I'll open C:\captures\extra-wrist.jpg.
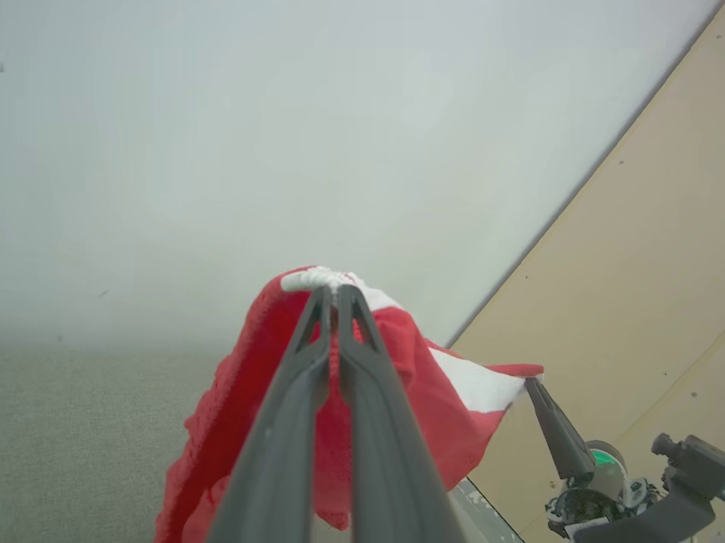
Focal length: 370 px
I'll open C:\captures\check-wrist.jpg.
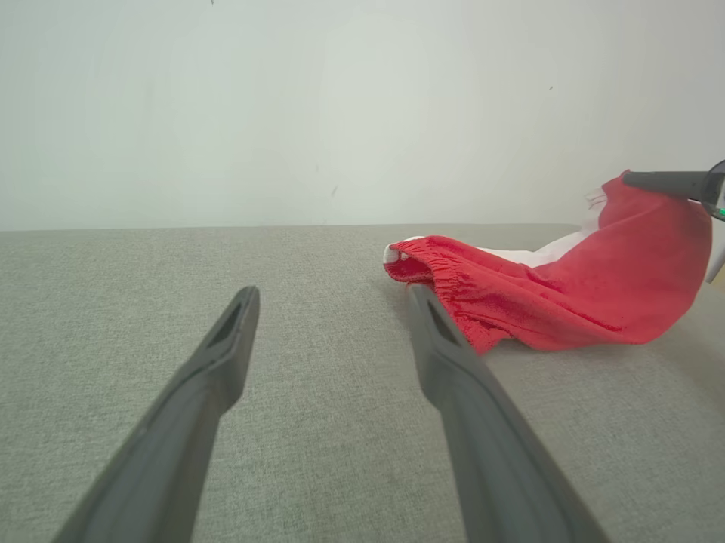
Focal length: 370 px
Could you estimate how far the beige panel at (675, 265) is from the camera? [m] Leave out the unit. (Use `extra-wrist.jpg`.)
0.938
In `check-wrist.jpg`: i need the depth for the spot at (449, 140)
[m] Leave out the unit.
0.678
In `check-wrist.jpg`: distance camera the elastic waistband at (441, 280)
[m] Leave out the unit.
0.294
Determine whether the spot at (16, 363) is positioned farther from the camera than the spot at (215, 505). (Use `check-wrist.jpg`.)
Yes.
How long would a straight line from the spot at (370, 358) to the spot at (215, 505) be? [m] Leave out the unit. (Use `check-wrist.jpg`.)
0.134
